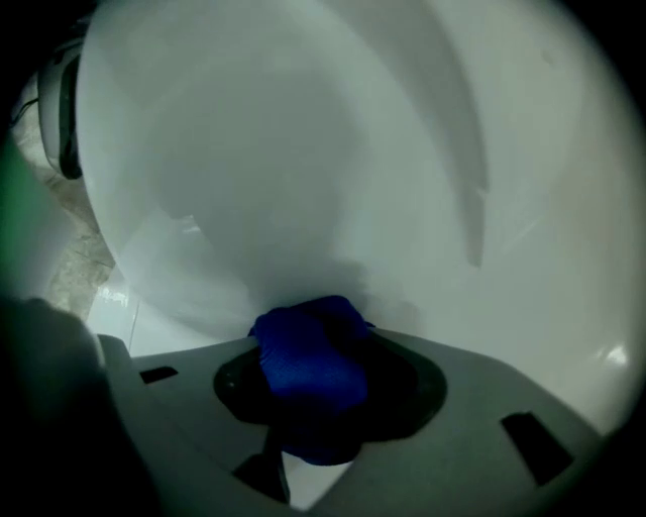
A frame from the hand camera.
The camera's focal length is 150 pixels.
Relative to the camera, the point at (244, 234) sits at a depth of 7.5 cm.
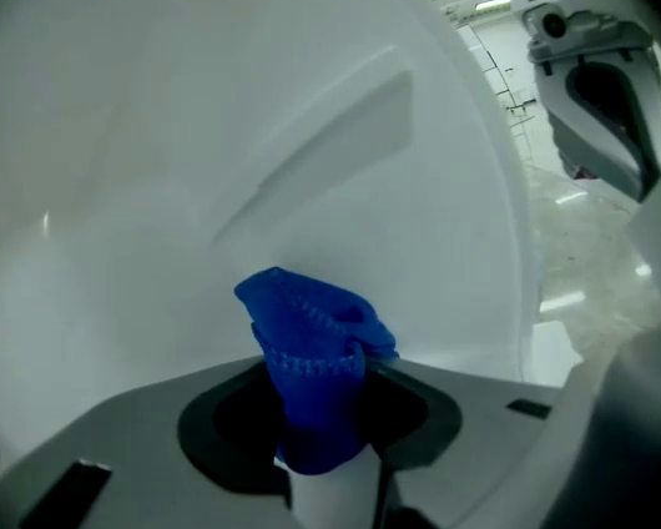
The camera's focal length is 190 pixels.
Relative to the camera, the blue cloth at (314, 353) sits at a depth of 6.6 cm.
